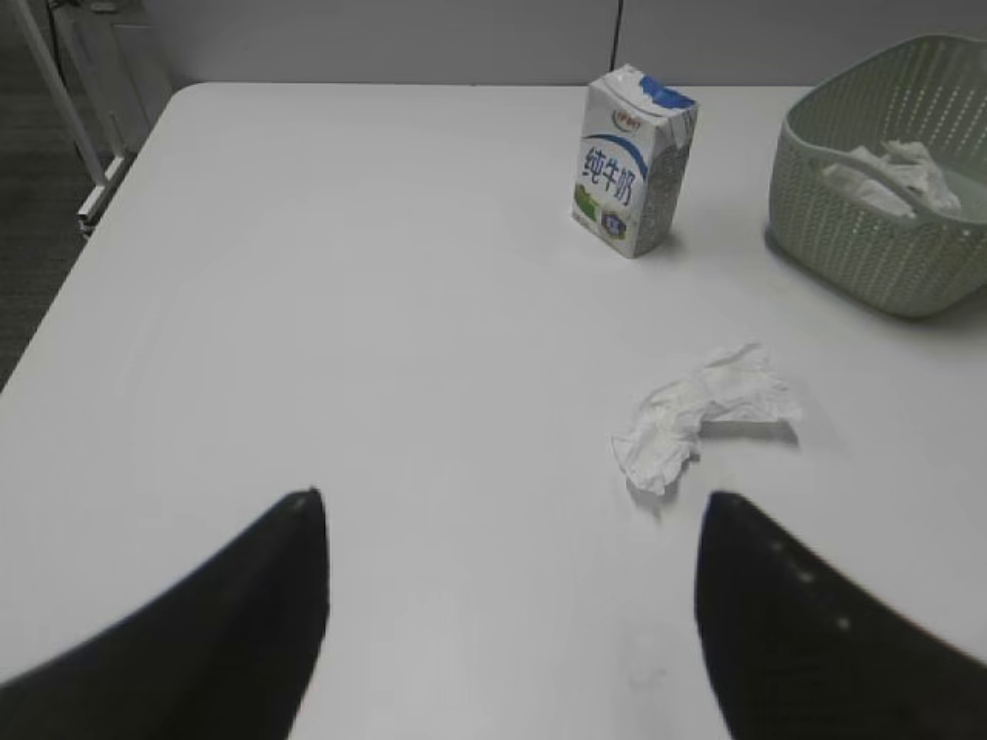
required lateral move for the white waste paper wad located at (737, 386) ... right
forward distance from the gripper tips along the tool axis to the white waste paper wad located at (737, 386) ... 0.30 m
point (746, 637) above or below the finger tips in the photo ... below
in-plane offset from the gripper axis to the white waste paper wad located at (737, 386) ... 0.13 m to the right / 0.10 m down
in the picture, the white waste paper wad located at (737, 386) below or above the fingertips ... above
